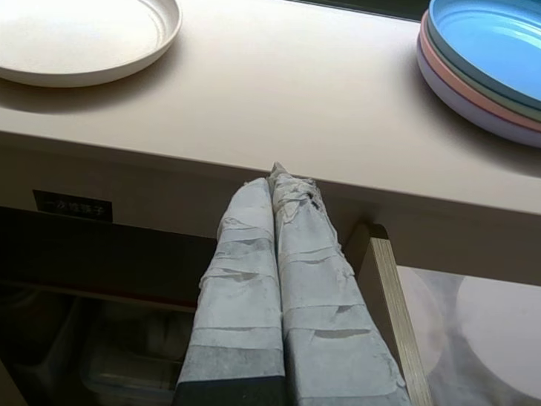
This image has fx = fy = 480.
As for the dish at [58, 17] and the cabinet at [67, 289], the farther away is the cabinet.
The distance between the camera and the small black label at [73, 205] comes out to 396 millimetres.
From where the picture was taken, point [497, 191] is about 377 millimetres away.
